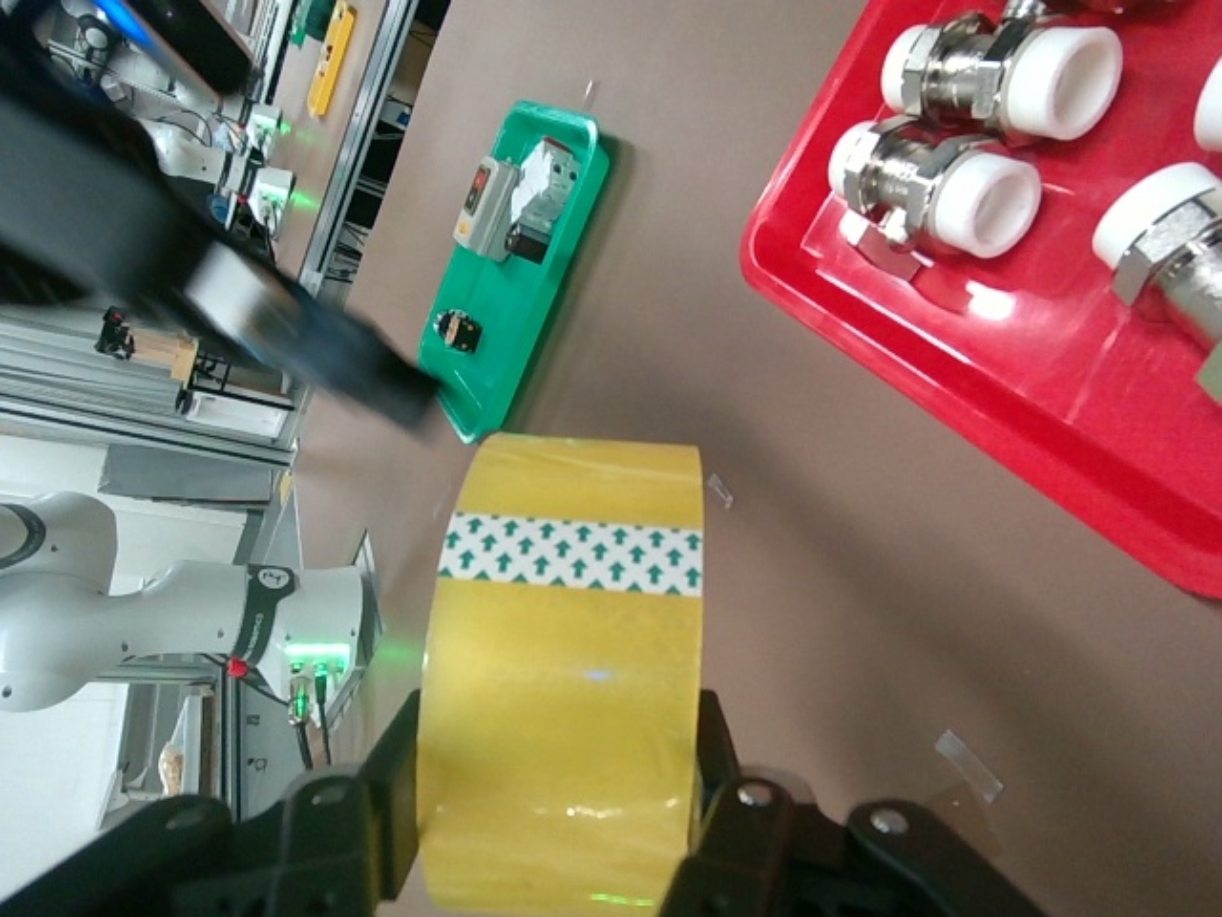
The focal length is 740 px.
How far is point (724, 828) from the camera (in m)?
0.107
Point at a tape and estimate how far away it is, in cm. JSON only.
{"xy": [562, 669], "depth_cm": 13.5}
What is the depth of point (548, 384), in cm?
69.1
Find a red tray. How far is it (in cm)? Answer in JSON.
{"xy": [1075, 390], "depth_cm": 30.2}
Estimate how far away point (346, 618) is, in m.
0.955
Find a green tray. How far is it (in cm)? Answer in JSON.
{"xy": [506, 297], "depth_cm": 79.4}
